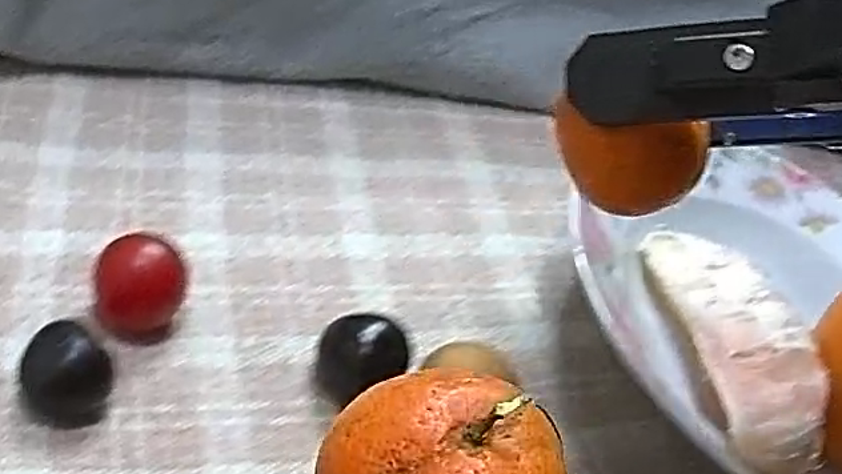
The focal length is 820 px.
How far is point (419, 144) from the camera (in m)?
0.305
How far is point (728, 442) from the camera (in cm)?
20.9
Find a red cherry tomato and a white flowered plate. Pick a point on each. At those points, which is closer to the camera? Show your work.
Red cherry tomato: at (139, 276), depth ≈ 19.5 cm
White flowered plate: at (761, 204), depth ≈ 31.5 cm
Comparison: 19.5 < 31.5
Answer: red cherry tomato
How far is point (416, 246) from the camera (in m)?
0.265
